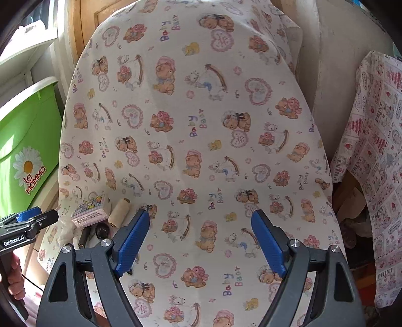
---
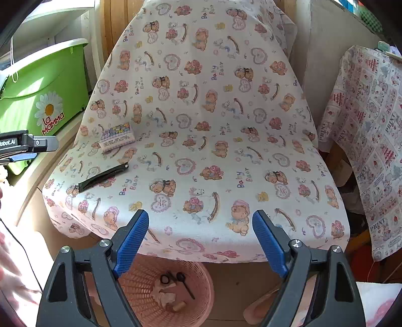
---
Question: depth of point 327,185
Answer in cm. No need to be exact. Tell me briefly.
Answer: Roughly 20 cm.

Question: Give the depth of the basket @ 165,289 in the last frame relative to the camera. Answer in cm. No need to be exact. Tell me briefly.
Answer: Looks like 41 cm.

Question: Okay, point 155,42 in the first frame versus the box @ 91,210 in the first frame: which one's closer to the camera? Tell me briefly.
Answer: Point 155,42 in the first frame.

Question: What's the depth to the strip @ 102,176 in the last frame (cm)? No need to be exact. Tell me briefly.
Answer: Depth: 22 cm.

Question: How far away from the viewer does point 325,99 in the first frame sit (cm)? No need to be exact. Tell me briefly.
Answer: Estimated at 25 cm.

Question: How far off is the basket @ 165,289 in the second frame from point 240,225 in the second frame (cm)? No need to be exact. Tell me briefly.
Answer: Best guess: 46 cm.

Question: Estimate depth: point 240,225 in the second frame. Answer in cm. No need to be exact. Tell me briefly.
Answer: Roughly 17 cm.

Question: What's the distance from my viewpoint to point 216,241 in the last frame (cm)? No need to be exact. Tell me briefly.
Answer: It's 16 cm away.

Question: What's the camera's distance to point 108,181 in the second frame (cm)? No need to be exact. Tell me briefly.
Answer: Roughly 22 cm.

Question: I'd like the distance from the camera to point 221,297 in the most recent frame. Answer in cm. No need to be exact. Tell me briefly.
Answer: Depth: 39 cm.

